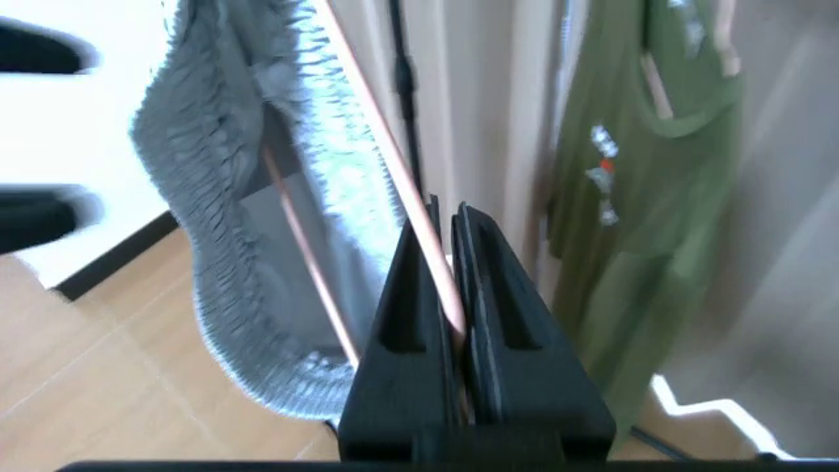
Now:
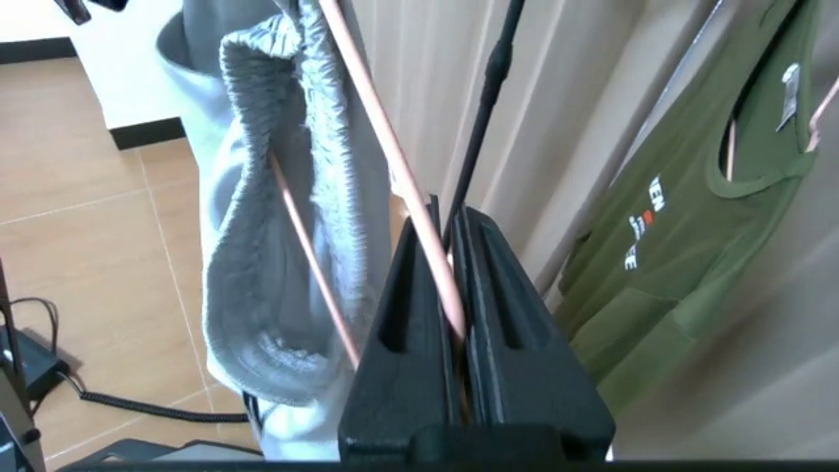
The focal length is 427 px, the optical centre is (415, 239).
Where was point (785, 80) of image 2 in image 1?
[676, 4]
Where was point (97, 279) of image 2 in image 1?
[106, 442]
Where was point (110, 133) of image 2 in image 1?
[54, 290]
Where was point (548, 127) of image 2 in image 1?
[474, 113]
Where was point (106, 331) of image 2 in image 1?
out of view
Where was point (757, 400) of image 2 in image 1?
[767, 278]
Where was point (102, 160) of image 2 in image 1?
[55, 322]
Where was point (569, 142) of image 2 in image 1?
[499, 118]
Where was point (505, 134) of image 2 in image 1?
[436, 135]
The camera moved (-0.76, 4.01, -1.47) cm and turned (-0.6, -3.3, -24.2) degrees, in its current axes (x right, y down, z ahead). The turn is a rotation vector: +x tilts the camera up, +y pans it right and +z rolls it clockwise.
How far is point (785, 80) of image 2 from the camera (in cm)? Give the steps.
Match in image 1: (676, 4)
Lens distortion: small
Corrected for the turn = (676, 4) rotated by (0.6, 3.3, 24.2) degrees = (791, 127)
Shift in y = 127 − 80 = 47 px
Pixels from centre = 127 − 239 = -112 px
Depth = (focal length × move down − pixels from centre × move ahead) / shift = (427 × 4.01 − (-112) × (-1.47)) / 47 = (1712.27 − 164.64) / 47 = 1547.63 / 47 = 32.9 cm
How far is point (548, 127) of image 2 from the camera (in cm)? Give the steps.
Match in image 1: (474, 113)
Lens distortion: small
Corrected for the turn = (474, 113) rotated by (0.6, 3.3, 24.2) degrees = (547, 148)
Shift in y = 148 − 127 = 21 px
Pixels from centre = 148 − 239 = -91 px
Depth = (focal length × move down − pixels from centre × move ahead) / shift = (427 × 4.01 − (-91) × (-1.47)) / 21 = (1712.27 − 133.77) / 21 = 1578.5 / 21 = 75.2 cm
